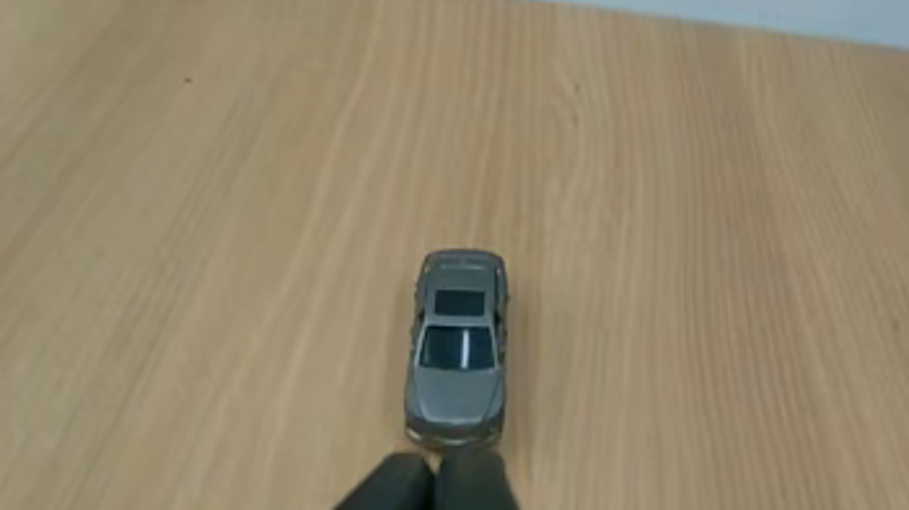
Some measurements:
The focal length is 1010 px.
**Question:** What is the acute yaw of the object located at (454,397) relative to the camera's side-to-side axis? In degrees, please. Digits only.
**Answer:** 89

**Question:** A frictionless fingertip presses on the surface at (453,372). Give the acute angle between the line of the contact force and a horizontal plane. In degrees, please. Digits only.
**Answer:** 73

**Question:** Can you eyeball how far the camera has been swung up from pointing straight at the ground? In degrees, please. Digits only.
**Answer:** 48

